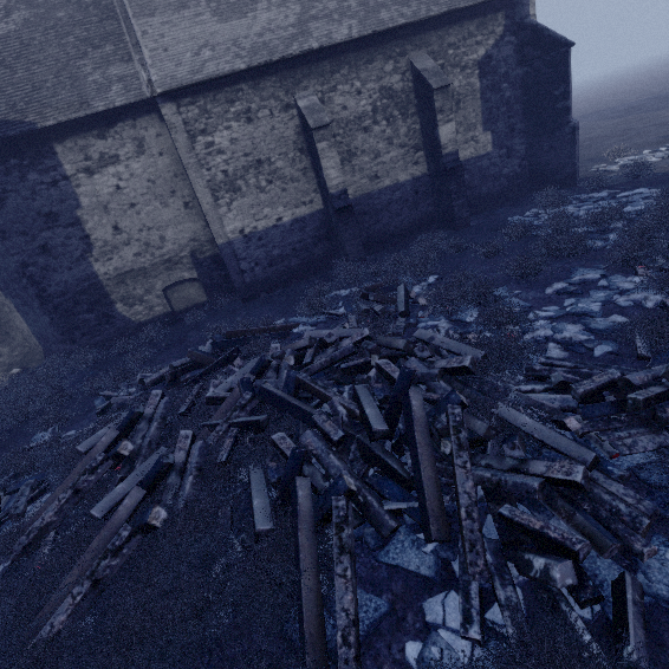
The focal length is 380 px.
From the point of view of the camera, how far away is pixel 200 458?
554 cm

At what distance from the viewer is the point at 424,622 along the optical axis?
133 inches

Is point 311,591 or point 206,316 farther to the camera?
point 206,316

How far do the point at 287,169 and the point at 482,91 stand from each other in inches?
312

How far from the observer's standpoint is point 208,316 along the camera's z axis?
1385 centimetres

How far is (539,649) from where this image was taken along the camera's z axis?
278 centimetres

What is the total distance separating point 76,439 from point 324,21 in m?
13.7

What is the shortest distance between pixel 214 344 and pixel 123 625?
20.1 ft

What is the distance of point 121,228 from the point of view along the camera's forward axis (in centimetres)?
1252

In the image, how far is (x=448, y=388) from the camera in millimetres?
5478

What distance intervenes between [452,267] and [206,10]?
1120cm

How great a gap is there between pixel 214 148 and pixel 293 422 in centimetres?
1013

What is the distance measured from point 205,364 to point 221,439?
10.5ft

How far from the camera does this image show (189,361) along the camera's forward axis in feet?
29.9

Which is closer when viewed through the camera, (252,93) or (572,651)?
(572,651)

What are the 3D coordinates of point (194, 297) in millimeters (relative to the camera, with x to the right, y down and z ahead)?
(-5421, -1442, 14451)

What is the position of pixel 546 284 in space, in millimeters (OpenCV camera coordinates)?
(4629, -1103, 8366)

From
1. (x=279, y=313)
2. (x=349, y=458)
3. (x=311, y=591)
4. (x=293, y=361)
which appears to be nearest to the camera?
(x=311, y=591)

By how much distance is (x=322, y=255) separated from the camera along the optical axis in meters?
14.3

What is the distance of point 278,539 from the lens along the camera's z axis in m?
4.19

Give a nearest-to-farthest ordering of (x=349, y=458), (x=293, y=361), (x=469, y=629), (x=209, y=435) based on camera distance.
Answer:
(x=469, y=629)
(x=349, y=458)
(x=209, y=435)
(x=293, y=361)

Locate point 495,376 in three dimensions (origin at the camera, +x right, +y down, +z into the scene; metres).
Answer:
(2.39, 0.62, 5.70)
